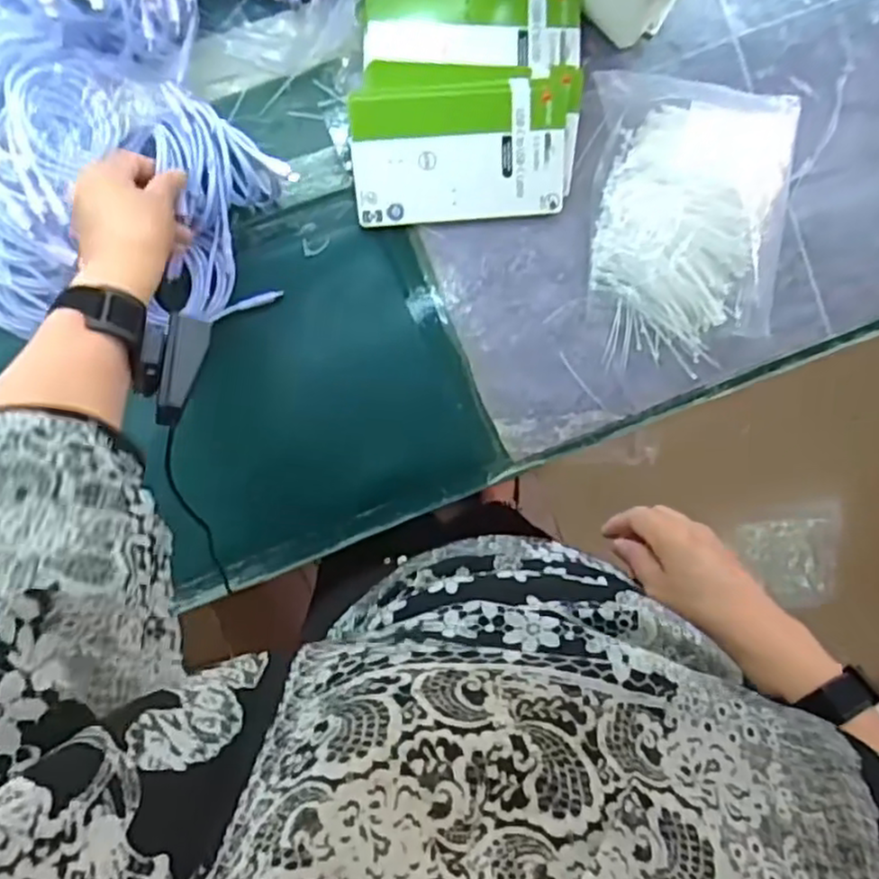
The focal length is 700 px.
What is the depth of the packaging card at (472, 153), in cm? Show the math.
Opposite edges: (350, 155), (568, 143)
Real span ≈ 18.7 cm
Span in the image = √((568 − 350)² + (155 − 143)²) = 218 px
Distance = focal length × real span ÷ span in the image = 700 × 18.7 ÷ 218 = 60.0 cm
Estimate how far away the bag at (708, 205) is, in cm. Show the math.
Opposite edges: (694, 82), (694, 379)
Real span ≈ 26.8 cm
Span in the image = 379 − 82 = 297 px
Distance = focal length × real span ÷ span in the image = 700 × 26.8 ÷ 297 = 63.2 cm
